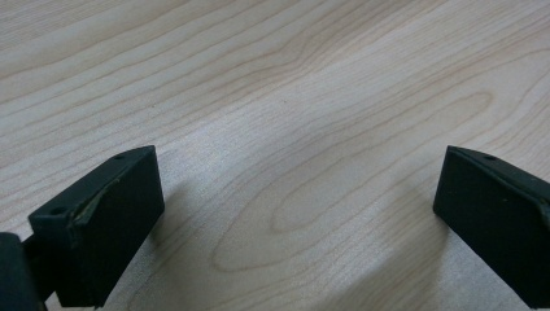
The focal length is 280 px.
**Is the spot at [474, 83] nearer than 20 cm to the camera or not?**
Yes.

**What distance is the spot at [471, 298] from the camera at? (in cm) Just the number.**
6.0

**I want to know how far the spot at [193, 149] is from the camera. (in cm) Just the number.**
7.1

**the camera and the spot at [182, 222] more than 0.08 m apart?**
No.

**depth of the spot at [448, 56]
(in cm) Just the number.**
8.4

